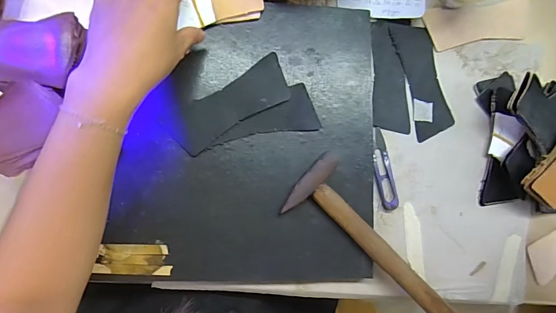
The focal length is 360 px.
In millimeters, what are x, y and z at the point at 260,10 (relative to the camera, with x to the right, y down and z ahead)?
(-20, -156, 399)

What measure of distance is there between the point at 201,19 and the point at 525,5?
0.401 m

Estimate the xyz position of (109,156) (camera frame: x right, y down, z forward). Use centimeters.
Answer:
(-13.5, 0.1, 28.4)

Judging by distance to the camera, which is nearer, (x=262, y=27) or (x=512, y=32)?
(x=262, y=27)

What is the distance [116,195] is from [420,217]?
1.149 feet

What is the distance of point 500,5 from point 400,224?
29.8cm

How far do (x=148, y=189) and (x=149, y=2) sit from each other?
18.0 cm

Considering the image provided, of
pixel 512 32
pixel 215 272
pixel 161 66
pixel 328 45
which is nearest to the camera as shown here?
pixel 161 66

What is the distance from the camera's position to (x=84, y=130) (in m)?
0.266

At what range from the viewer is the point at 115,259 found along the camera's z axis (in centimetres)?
36.3

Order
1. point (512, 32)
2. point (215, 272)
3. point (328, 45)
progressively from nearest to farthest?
1. point (215, 272)
2. point (328, 45)
3. point (512, 32)

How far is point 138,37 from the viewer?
0.281m

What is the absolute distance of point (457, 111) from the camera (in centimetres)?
44.5

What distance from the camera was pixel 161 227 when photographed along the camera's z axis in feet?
1.222

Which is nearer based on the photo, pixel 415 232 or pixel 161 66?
pixel 161 66

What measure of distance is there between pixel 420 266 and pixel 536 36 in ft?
1.064

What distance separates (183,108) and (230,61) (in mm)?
73

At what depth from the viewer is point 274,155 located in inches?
15.50

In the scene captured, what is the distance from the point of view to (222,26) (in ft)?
1.309

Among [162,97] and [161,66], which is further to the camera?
[162,97]

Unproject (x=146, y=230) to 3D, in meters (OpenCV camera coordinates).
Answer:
(-0.139, 0.079, 0.369)

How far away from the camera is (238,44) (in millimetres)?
401

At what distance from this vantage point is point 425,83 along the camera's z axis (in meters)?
0.444
